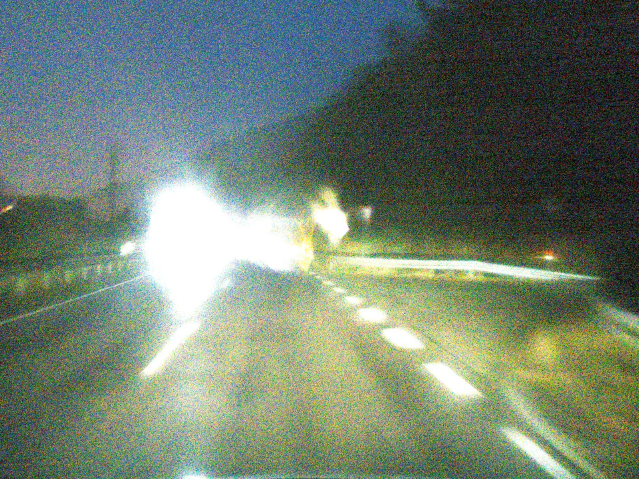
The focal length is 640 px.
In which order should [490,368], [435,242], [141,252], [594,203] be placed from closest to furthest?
[490,368], [594,203], [141,252], [435,242]

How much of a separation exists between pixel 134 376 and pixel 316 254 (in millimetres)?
29634

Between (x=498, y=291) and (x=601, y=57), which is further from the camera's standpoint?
(x=498, y=291)

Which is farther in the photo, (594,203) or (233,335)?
(594,203)

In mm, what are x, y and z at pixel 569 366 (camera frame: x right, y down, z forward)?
(2783, 1353, 7258)

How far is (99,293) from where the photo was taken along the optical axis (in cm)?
1776

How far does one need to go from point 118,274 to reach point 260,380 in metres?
19.6

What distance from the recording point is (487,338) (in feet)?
32.4

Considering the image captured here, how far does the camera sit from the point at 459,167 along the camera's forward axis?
105 feet

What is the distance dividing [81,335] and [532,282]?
52.7 ft

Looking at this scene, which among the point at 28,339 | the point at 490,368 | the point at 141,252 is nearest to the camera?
the point at 490,368

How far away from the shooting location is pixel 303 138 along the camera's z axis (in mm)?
36587

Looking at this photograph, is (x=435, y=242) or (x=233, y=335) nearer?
(x=233, y=335)

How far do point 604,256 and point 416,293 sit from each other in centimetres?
1139

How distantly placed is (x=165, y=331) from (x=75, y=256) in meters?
14.0

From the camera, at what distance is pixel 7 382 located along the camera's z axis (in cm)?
679

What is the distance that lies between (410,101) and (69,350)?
2717 centimetres

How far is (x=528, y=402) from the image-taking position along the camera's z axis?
586 cm

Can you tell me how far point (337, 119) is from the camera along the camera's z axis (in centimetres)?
3638

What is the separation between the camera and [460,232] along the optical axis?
109ft

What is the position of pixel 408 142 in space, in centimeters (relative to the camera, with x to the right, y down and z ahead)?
(463, -484, 3372)

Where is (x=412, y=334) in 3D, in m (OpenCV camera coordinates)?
(1.46, 1.42, 10.18)

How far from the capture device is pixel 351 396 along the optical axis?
6381mm
